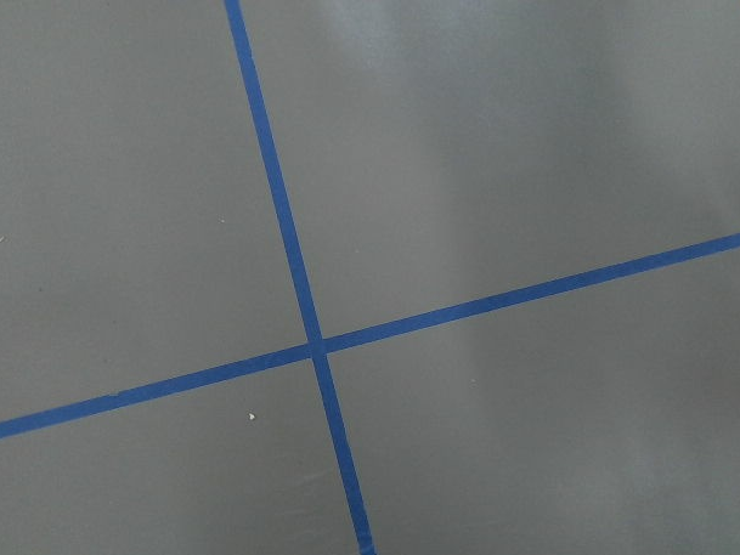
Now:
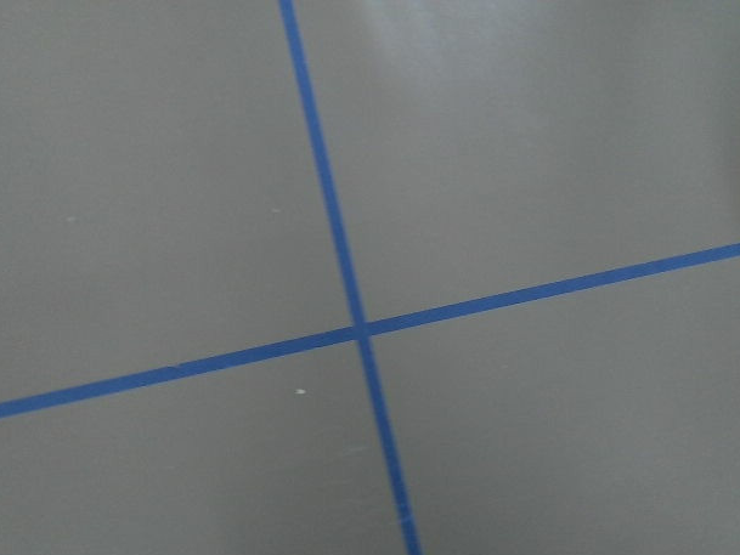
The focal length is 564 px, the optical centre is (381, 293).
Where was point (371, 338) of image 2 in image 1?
[328, 355]
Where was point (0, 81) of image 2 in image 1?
out of view
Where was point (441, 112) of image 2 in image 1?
[398, 106]
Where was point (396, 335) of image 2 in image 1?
[355, 352]
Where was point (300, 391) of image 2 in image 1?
[251, 416]
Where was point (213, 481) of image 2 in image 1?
[160, 516]
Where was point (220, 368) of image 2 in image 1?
[163, 394]
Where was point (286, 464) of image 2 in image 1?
[238, 495]
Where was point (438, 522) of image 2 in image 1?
[404, 551]
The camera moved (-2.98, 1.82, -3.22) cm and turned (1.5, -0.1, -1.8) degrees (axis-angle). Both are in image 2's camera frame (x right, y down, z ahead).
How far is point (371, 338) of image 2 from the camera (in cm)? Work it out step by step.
Match in image 1: (328, 355)
Lens distortion: small
With the camera's turn undone = (328, 355) rotated by (-1.5, 0.1, 1.8) degrees = (327, 368)
Shift in x = 327 - 371 = -44 px
Pixels from centre = 327 - 381 = -54 px
Depth = (focal length · move right - pixels from centre · move ahead) / shift = (564 · (-2.98) - (-54) · (-3.22)) / (-44) = (-1680.72 - 173.88) / (-44) = -1854.6 / (-44) = 42.1 cm
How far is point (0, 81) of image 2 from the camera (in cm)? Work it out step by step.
Match in image 1: out of view, so can't triangulate
Depth ≈ 40.4 cm
